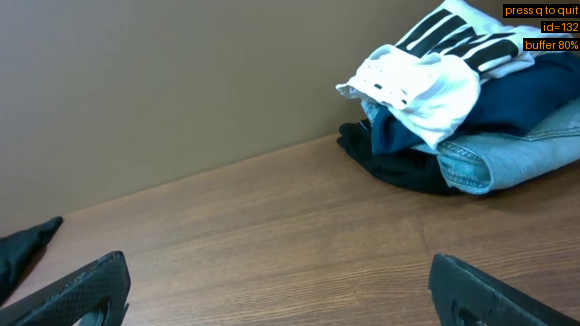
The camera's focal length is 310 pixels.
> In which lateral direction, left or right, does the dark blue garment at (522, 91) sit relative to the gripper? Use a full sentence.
In the photo, the dark blue garment at (522, 91) is found to the right of the gripper.
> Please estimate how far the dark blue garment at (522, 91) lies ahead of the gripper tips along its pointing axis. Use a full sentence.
Moving straight along its axis, the tool tip reaches the level of the dark blue garment at (522, 91) after 25.6 centimetres.
